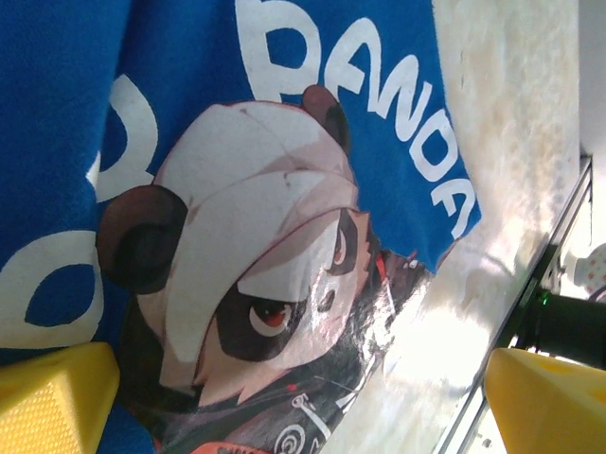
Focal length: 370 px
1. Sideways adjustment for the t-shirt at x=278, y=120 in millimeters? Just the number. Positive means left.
6
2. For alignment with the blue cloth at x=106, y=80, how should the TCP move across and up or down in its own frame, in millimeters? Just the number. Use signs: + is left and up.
40, 66
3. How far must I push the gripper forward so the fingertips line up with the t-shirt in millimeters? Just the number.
34
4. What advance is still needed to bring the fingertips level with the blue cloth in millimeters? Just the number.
11
